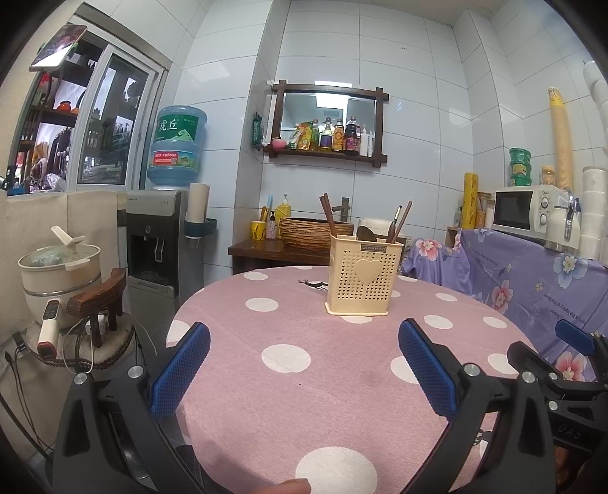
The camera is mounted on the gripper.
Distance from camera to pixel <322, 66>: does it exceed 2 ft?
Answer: Yes
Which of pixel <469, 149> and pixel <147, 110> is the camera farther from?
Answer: Pixel <469, 149>
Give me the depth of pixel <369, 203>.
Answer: 4.6 ft
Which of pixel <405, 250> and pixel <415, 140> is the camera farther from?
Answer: Pixel <415, 140>
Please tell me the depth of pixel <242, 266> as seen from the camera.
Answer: 3.8 ft
